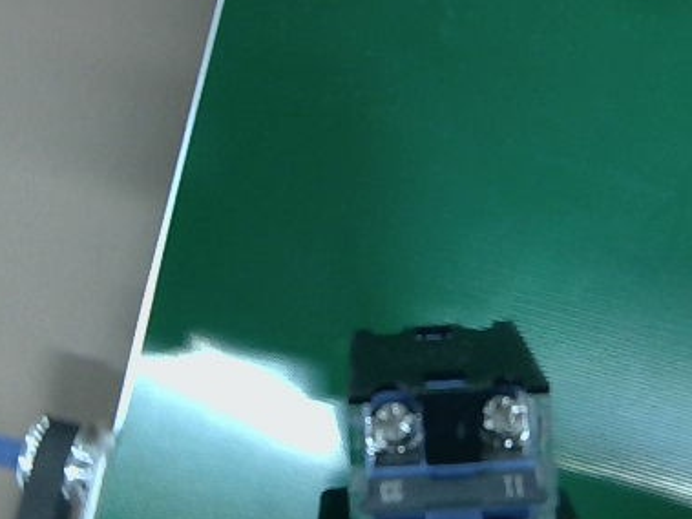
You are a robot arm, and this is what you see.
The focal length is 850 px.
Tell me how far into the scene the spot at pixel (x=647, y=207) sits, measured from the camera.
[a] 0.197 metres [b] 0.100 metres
a

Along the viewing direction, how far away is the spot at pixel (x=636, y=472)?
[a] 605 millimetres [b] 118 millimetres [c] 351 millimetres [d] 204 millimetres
d

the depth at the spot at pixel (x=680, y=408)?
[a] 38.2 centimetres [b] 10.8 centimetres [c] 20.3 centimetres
c

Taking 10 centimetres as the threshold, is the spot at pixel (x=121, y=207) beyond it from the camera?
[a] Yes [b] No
a

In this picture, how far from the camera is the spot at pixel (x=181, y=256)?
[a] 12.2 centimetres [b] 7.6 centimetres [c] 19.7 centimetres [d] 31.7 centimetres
c

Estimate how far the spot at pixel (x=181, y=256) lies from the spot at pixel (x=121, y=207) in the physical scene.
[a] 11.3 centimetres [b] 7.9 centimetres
b

